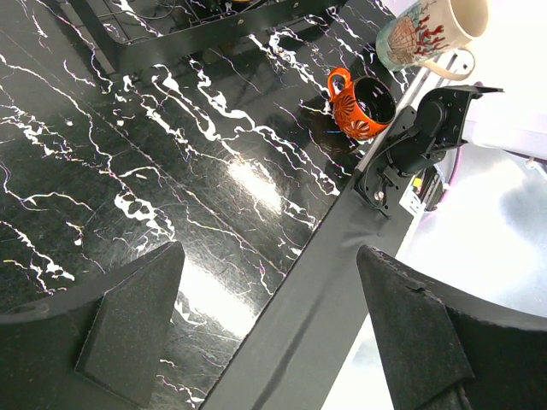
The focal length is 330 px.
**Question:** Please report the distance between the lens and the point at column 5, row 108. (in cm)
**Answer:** 32.7 centimeters

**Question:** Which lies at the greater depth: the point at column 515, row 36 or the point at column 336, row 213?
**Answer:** The point at column 515, row 36

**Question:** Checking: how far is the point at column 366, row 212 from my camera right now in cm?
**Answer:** 47.1 centimeters

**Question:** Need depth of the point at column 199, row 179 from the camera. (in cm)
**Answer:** 38.9 centimeters

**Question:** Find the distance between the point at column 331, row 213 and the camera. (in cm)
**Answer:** 44.8 centimeters

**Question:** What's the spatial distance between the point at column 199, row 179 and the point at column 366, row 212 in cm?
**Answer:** 23.5 centimeters

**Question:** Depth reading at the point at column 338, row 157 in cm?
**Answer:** 47.8 centimeters

